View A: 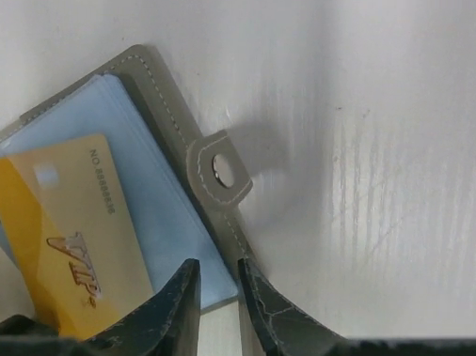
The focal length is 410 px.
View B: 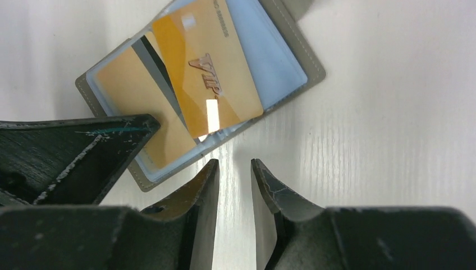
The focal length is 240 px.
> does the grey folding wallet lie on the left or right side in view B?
left
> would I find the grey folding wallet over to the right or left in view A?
left
